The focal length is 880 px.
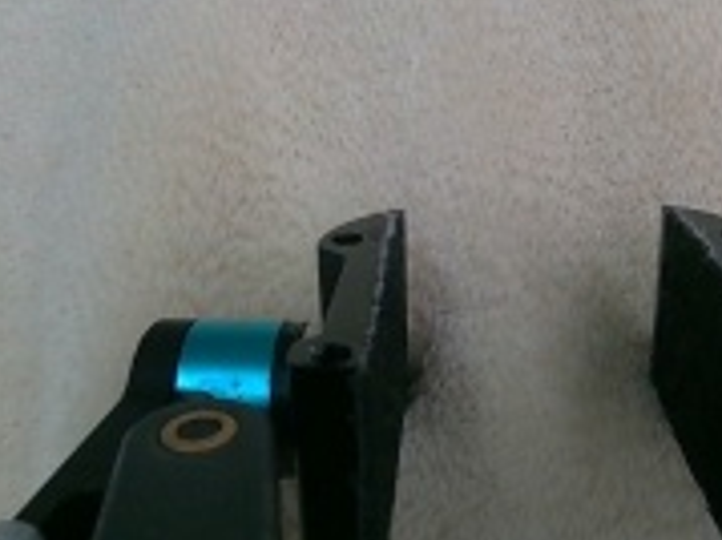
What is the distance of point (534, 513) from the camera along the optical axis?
140mm

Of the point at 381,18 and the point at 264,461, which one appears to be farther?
the point at 381,18

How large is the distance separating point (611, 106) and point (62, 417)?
11.2 cm

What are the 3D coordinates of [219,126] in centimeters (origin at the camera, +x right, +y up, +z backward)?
(-2.6, 2.7, -16.8)

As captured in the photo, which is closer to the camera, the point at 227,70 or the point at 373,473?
the point at 373,473

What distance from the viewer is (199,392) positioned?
3.31 inches

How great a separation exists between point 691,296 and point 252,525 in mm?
60

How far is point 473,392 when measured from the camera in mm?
146

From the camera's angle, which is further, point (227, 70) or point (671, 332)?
point (227, 70)

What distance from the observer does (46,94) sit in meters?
0.18

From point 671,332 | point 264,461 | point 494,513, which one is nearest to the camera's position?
point 264,461

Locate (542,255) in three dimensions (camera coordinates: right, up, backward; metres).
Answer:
(0.032, 0.002, -0.154)

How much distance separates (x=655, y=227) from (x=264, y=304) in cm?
7.1

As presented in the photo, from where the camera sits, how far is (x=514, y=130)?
0.16m

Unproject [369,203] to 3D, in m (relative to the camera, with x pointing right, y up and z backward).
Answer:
(0.002, 0.012, -0.161)

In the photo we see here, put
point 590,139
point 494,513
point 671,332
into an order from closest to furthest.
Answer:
point 671,332, point 494,513, point 590,139

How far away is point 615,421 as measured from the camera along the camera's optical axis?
0.467ft

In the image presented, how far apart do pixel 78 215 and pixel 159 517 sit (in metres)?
0.12

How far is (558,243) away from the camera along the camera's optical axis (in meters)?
0.15

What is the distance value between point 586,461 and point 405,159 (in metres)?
0.06

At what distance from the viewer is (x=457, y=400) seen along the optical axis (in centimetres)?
14.5

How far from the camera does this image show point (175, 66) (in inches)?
6.86

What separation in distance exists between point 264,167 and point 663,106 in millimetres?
75
